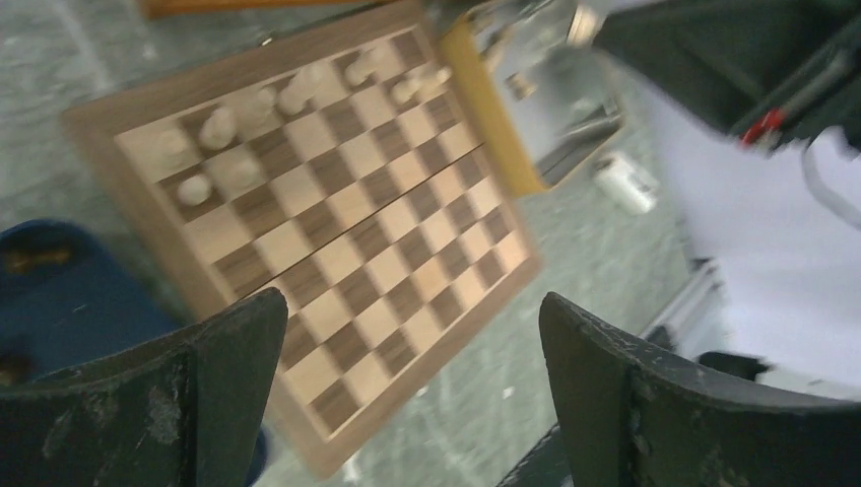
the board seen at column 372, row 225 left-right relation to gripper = left
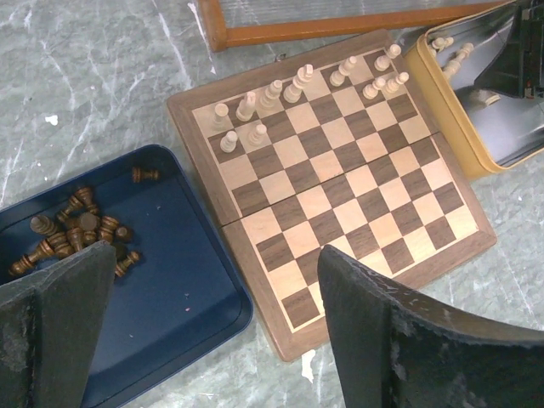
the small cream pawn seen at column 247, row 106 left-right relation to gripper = right
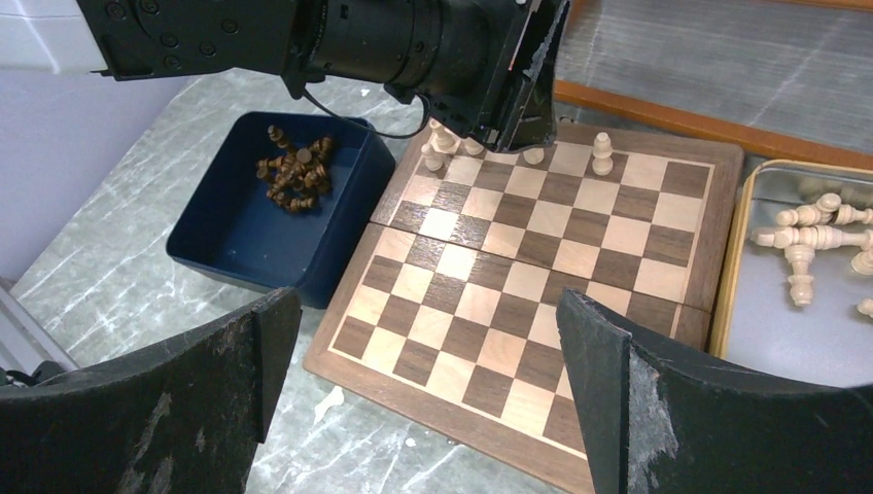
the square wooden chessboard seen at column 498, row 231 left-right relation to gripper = right
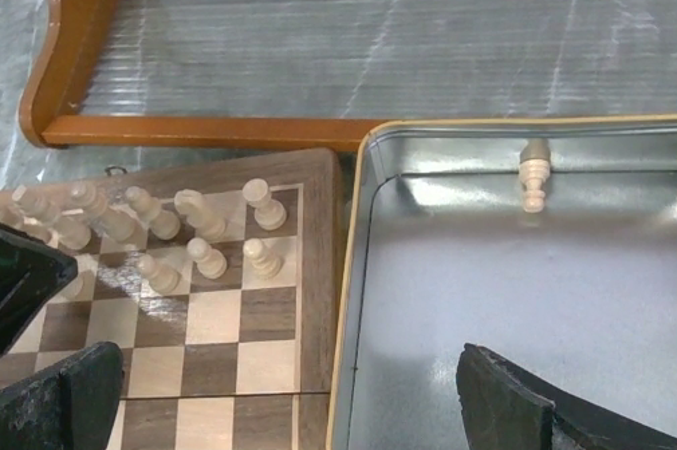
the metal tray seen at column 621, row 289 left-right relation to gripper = right
